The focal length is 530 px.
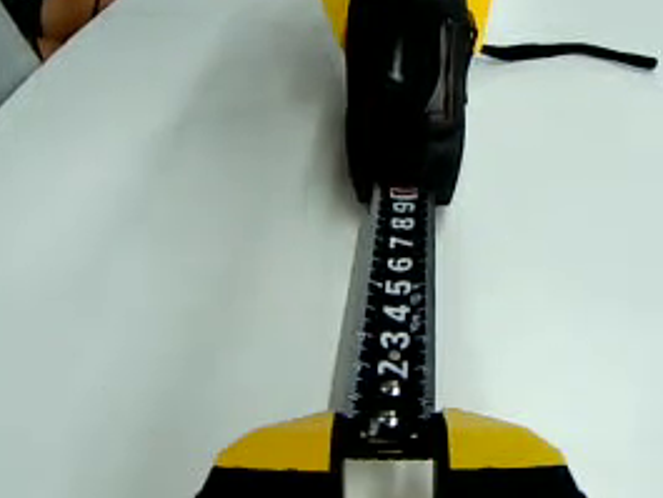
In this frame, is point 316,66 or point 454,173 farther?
point 316,66

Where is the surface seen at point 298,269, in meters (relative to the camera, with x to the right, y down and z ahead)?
(-0.012, 0.007, 0.194)

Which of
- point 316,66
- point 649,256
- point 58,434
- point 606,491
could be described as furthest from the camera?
point 316,66

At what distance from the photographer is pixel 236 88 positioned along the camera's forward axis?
283 mm

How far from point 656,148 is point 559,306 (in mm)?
114

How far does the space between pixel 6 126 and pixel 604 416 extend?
1.133 ft

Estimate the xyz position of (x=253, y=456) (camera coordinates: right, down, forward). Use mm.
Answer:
(-14, 37, 89)

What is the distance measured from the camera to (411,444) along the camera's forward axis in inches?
4.70

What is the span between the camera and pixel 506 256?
18.8 centimetres

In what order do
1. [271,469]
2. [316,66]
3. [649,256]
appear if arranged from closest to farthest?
1. [271,469]
2. [649,256]
3. [316,66]

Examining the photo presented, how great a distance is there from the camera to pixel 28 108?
0.295 metres

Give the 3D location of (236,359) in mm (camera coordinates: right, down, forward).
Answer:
(-32, 37, 171)

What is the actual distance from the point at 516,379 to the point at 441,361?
0.024m

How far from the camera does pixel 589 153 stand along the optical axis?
0.726 feet

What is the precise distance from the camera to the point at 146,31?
354mm

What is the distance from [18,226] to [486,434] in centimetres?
22.3

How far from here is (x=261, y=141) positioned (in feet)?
0.810

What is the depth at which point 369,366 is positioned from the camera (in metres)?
0.138

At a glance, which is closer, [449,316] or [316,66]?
[449,316]

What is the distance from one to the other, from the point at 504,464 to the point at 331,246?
0.416 ft

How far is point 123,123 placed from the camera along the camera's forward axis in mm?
270

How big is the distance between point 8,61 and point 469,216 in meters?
0.351
